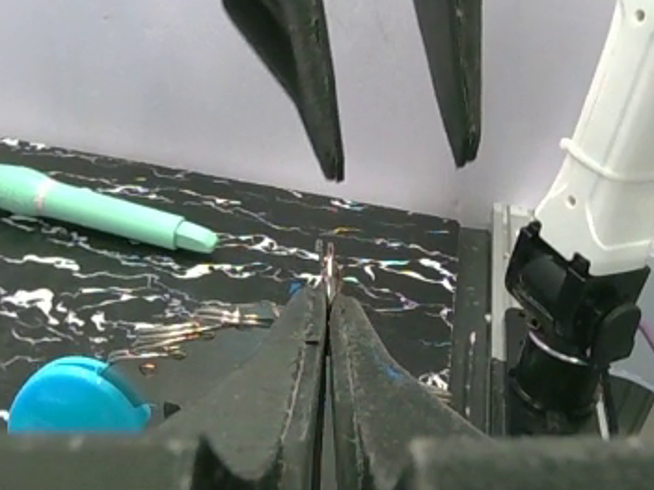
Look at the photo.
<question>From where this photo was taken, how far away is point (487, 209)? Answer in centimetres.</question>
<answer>82.2</answer>
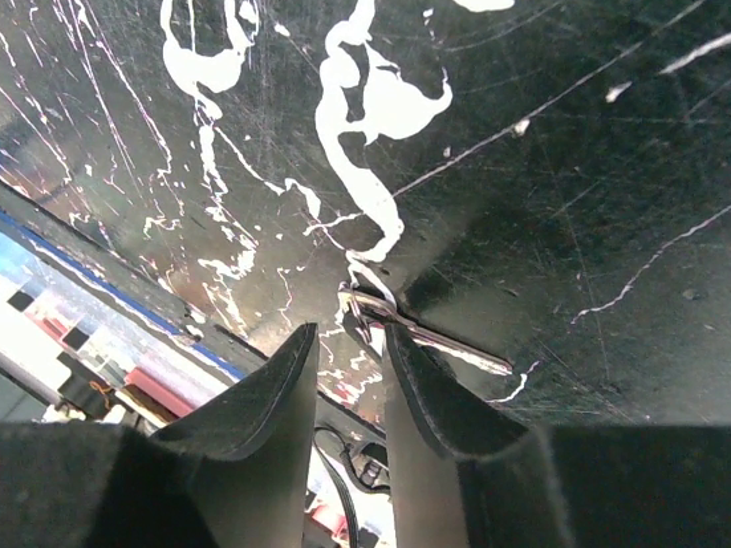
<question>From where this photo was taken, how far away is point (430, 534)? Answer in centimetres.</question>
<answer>6.6</answer>
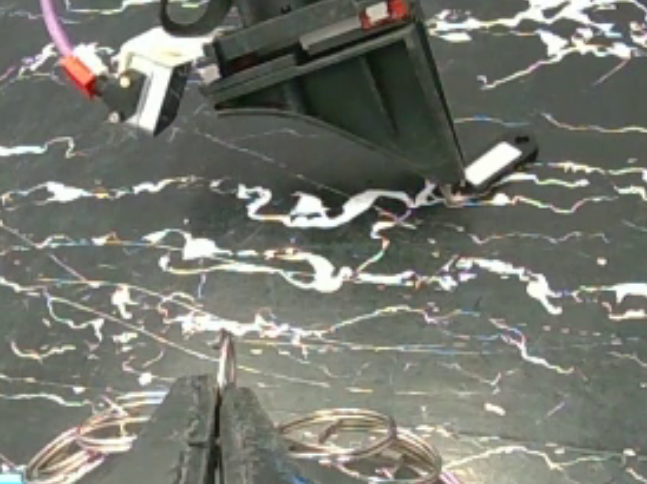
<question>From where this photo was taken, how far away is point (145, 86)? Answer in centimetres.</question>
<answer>45.3</answer>
